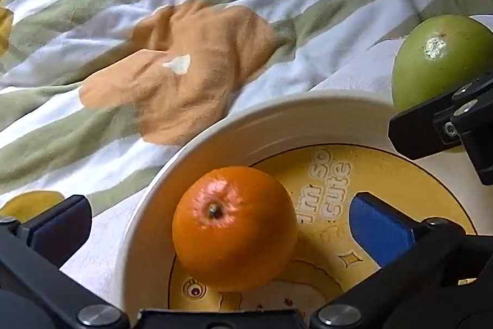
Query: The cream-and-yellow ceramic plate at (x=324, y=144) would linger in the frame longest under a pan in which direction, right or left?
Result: Right.
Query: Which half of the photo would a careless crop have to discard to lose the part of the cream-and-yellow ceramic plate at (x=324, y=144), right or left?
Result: Right.
